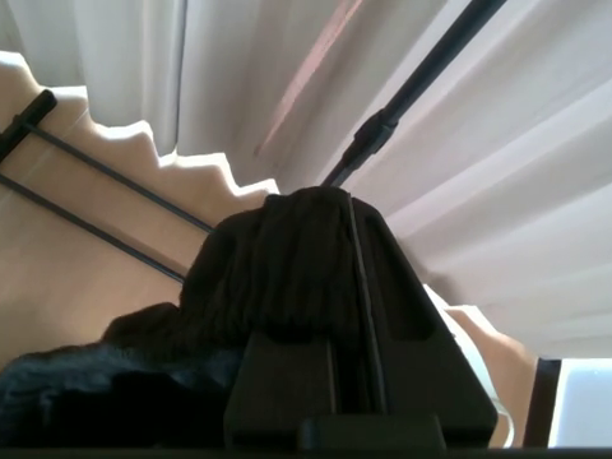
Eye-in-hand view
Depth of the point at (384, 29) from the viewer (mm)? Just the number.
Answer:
642
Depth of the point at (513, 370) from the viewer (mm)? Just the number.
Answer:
1284
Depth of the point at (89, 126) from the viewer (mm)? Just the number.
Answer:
1116
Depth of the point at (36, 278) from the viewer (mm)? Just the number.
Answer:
982
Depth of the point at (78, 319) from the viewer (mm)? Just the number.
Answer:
989
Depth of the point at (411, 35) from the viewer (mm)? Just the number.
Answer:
636
